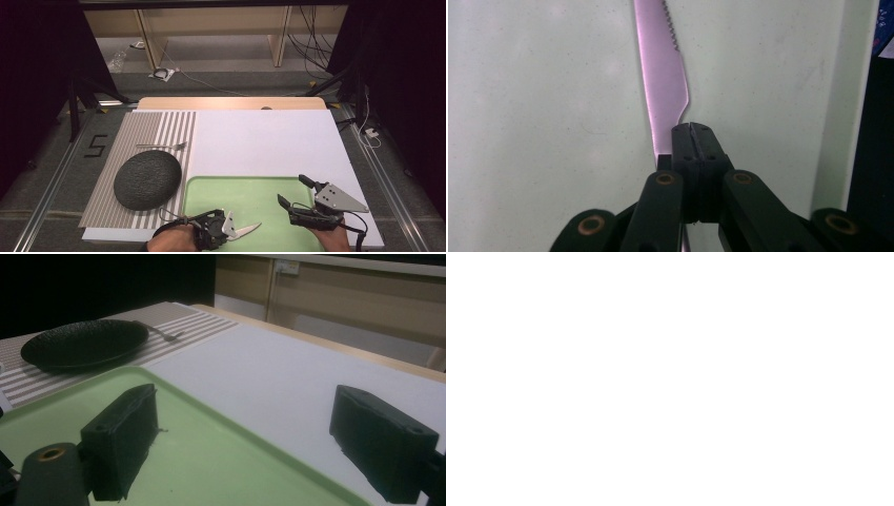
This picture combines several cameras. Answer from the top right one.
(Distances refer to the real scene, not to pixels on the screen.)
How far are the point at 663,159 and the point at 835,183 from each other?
0.291 ft

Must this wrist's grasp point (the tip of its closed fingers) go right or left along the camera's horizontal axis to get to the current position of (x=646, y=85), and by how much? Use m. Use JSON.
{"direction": "left", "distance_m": 0.023}

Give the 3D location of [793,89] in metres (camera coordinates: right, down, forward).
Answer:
(0.063, -0.018, 0.116)

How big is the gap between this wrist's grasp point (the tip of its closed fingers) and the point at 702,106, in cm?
1.8

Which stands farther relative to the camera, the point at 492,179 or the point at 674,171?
the point at 492,179

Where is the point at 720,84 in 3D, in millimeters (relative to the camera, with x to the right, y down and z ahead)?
(26, -21, 117)

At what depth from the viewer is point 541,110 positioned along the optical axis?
117mm

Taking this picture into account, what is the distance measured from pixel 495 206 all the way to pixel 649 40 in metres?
0.115

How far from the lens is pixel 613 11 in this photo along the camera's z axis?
11.9 centimetres

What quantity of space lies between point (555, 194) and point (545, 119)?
0.128 feet

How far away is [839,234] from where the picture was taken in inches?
2.05

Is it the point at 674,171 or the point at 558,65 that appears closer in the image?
the point at 674,171

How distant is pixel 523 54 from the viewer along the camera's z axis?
11.8 cm

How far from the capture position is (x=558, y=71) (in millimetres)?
118

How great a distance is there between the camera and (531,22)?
0.119m

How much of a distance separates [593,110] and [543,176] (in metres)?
0.042

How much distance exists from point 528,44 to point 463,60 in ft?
0.114

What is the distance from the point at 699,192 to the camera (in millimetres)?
75

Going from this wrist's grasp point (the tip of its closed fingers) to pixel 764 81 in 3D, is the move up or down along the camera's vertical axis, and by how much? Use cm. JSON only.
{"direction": "up", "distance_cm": 2.9}

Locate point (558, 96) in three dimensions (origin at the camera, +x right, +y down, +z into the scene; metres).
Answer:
(-0.058, -0.015, 0.117)

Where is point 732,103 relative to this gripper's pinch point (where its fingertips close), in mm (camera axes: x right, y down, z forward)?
(21, -18, 4)

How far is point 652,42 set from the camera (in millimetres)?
117

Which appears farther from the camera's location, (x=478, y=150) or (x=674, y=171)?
(x=478, y=150)

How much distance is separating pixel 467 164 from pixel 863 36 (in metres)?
0.213

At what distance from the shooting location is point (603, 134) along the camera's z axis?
0.116 metres
